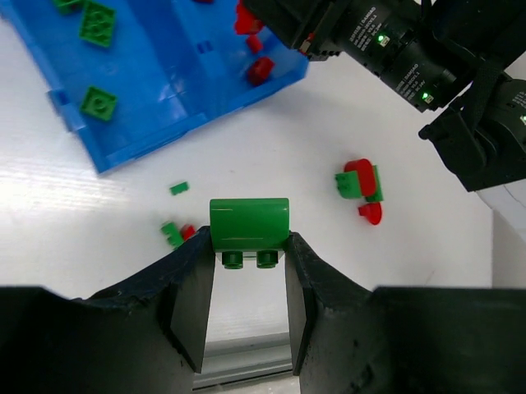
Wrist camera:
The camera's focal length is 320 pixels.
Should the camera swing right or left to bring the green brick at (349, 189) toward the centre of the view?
right
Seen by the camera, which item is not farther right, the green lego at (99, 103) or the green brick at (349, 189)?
the green lego
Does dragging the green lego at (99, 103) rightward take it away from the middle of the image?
no
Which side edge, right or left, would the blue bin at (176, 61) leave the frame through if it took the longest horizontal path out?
right
